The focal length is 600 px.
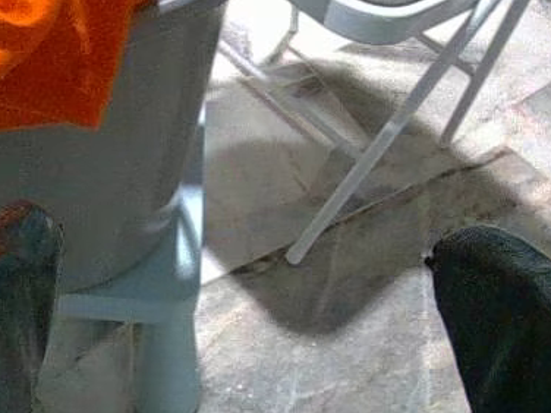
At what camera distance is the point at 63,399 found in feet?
2.433

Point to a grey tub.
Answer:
(106, 170)

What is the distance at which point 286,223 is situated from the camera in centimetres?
97.4

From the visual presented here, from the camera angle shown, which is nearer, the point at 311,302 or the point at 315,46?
the point at 311,302

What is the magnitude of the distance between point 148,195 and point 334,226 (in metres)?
0.563

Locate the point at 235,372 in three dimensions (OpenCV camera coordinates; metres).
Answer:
(-0.056, 0.229, 0.812)

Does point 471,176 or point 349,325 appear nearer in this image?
point 349,325

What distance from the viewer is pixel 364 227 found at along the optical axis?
100.4cm

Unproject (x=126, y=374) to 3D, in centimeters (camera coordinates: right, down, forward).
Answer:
(-19.9, 22.5, 77.7)

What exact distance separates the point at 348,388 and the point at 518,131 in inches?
26.24

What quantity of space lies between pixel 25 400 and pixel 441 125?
117.7cm

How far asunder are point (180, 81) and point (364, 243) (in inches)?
26.06

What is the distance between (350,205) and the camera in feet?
3.363

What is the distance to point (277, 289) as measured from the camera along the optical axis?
0.902 m

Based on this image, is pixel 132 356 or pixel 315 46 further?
pixel 315 46

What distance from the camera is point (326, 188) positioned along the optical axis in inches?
40.69

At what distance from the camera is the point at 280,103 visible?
1.127 meters

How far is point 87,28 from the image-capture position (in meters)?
0.253
